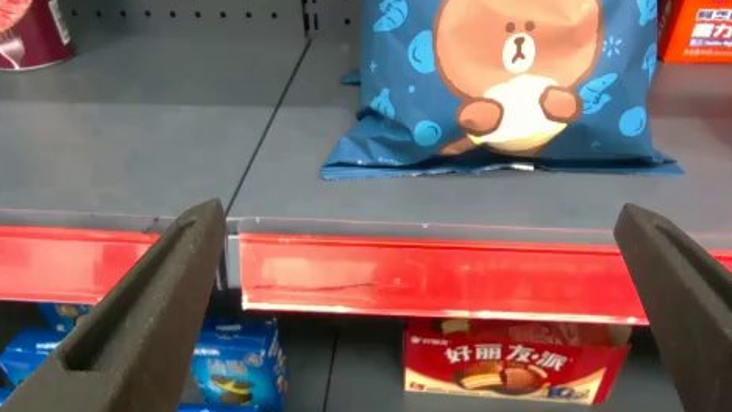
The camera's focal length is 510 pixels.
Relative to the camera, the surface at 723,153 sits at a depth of 302 millimeters.
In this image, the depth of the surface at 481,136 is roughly 267 millimeters.
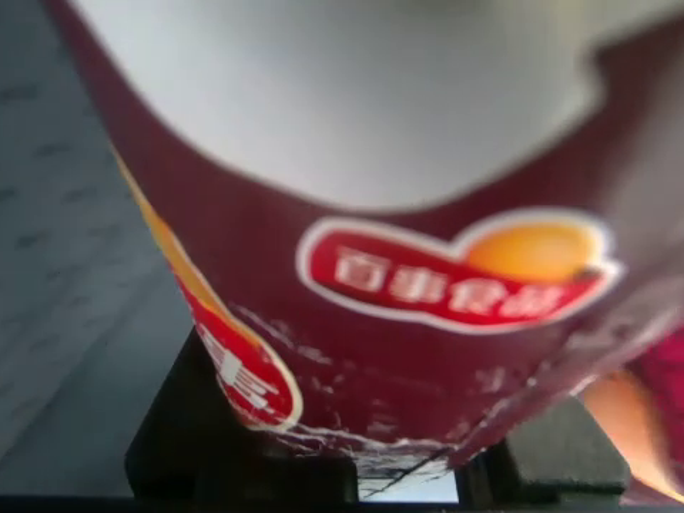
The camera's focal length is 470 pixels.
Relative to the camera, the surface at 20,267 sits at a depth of 143 millimeters.
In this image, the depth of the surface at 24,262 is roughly 147 millimeters.
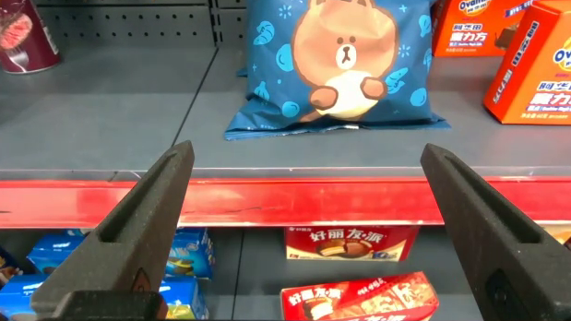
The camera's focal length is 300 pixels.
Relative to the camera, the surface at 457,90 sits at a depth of 334 millimeters.
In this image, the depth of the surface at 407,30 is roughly 233 millimeters.
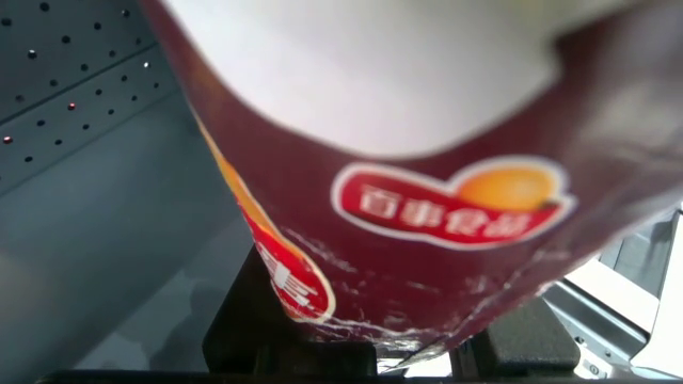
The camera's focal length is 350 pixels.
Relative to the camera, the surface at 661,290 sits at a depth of 350 millimeters.
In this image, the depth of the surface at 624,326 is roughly 330 millimeters.
